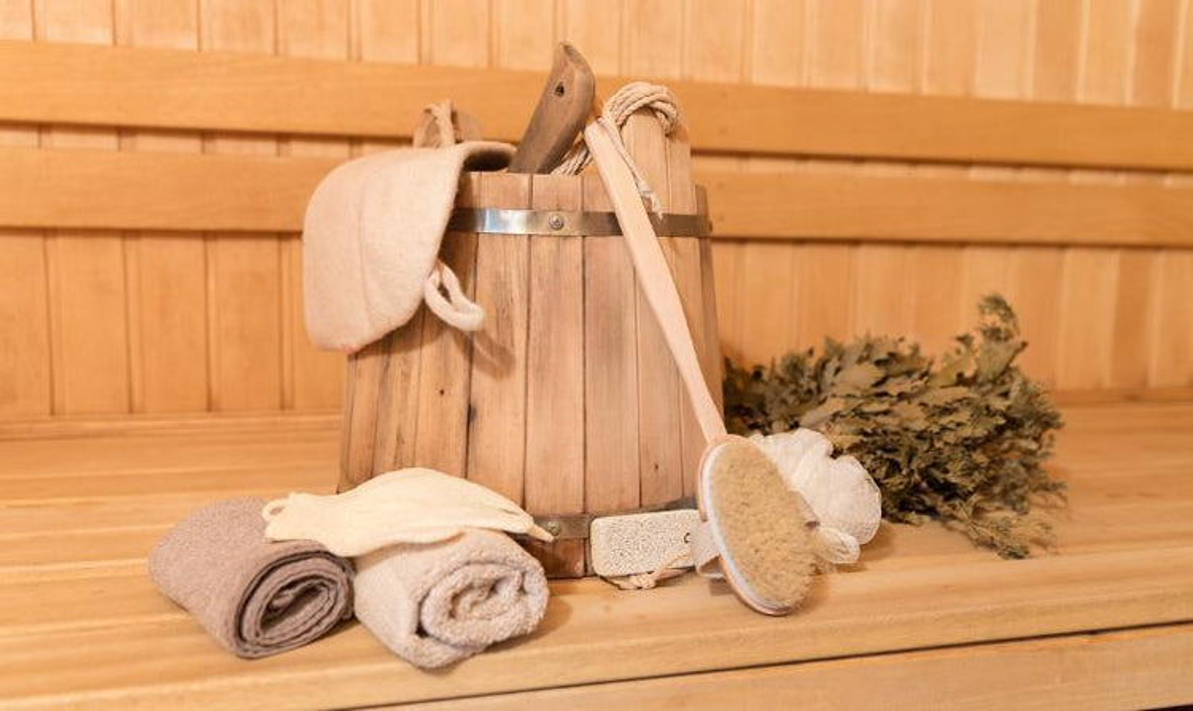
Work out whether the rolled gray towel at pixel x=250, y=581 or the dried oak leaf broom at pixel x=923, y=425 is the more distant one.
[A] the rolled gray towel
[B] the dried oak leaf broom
B
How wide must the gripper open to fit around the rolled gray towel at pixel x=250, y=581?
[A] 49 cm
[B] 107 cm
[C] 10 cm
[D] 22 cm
C
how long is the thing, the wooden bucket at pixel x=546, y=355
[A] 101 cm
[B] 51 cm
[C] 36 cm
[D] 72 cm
C
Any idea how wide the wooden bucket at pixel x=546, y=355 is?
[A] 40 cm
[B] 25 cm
B
